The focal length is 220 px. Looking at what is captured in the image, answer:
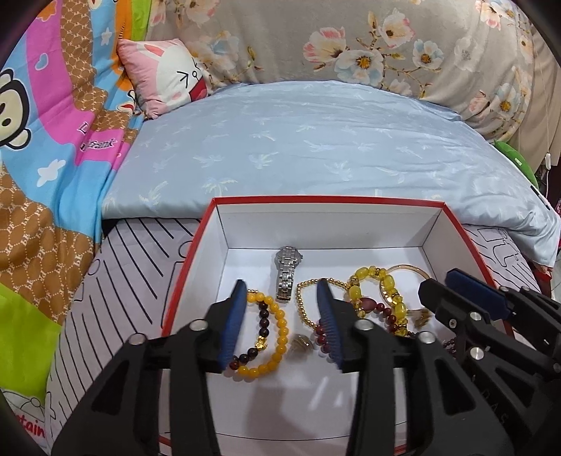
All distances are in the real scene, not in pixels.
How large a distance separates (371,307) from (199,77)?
92.8 centimetres

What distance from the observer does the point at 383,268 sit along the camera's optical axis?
0.602 ft

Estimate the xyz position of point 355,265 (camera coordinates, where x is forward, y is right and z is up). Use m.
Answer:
(0.199, 0.072, -0.036)

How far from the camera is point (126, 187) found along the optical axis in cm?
24.9

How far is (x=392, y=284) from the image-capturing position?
0.172m

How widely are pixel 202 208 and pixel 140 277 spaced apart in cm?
10.4

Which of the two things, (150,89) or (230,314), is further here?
(150,89)

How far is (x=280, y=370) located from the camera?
13.2 cm

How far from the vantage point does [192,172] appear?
0.264 meters

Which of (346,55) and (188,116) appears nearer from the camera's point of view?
(188,116)

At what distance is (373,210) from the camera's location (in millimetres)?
181

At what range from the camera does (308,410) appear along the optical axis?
0.108 m

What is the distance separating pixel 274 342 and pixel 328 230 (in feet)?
0.363

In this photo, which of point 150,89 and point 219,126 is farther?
point 150,89

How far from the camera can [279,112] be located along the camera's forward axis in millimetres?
464

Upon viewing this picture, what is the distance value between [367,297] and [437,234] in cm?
10.7

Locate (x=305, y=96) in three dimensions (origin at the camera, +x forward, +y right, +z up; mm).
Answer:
(624, 83, 440)
